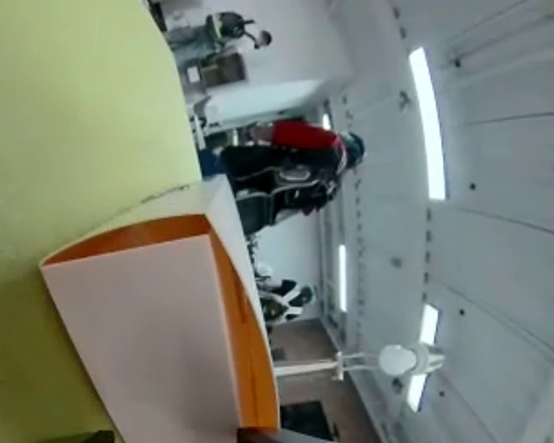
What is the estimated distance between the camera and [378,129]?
395.0 centimetres

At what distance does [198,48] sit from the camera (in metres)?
3.288

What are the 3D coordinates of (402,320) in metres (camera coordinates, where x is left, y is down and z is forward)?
(-1.802, 1.262, 3.777)

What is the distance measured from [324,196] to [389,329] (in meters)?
3.489

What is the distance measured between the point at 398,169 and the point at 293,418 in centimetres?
367.5

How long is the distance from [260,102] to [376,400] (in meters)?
5.176

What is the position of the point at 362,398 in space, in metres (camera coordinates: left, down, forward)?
(-1.617, 2.797, 4.153)

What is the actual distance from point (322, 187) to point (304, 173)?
0.133m

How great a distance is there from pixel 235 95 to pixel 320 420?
4871 mm

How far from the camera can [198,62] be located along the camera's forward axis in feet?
11.412

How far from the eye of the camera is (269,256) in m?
5.706

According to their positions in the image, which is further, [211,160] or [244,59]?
[244,59]

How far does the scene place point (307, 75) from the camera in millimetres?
4043

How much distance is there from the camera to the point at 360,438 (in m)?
3.349

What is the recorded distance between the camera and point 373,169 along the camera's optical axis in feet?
14.201

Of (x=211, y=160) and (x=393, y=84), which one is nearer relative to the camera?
(x=211, y=160)

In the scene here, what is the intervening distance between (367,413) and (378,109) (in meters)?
4.357

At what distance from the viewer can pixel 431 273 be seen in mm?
3149

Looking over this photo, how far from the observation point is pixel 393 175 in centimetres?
379.8

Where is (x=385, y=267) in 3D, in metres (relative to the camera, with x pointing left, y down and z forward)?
(-1.647, 0.629, 4.265)
